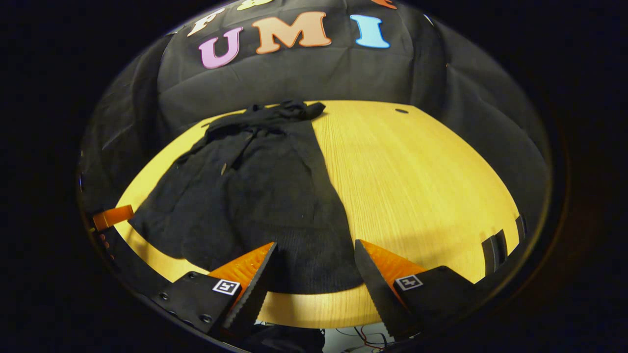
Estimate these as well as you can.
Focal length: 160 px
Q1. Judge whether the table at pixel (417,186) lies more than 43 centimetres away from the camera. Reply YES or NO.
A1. NO

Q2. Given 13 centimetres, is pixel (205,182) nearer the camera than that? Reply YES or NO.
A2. NO

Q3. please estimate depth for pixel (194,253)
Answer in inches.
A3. 5.6

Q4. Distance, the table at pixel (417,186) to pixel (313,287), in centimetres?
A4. 20.0

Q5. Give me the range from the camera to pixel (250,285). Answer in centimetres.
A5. 7.7

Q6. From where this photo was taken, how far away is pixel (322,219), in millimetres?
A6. 172

